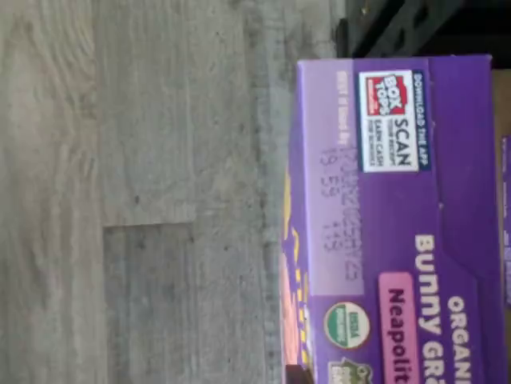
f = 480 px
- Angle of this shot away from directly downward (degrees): 6
